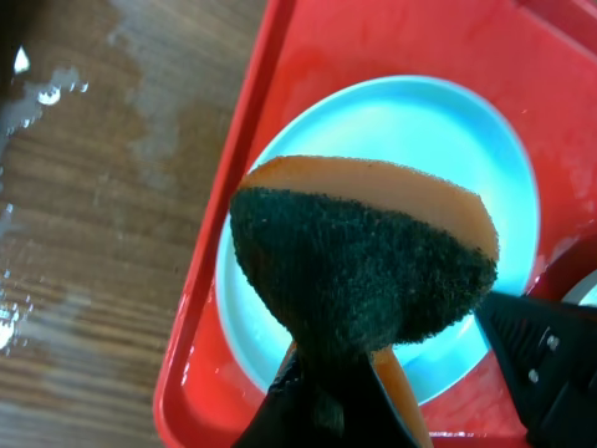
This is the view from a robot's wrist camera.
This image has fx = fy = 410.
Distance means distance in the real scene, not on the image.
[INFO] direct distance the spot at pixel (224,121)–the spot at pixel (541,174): 20 centimetres
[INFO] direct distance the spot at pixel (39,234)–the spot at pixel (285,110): 12 centimetres
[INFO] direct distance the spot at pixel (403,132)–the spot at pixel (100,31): 14 centimetres
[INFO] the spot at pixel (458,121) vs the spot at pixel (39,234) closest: The spot at pixel (39,234)
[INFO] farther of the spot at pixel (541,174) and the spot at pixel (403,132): The spot at pixel (541,174)
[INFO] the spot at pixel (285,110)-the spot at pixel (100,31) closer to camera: The spot at pixel (100,31)
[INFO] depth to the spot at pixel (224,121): 19 centimetres
